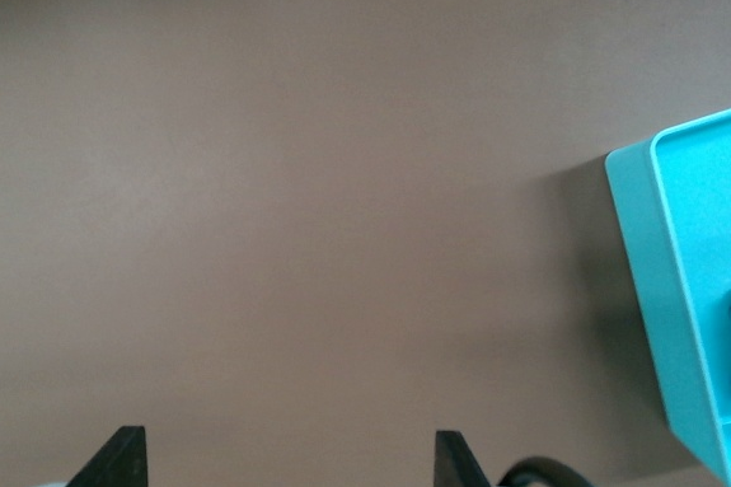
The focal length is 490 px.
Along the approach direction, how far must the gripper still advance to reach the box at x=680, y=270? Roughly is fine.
23 cm

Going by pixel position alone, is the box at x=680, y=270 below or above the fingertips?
above

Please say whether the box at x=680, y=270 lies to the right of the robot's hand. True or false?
true

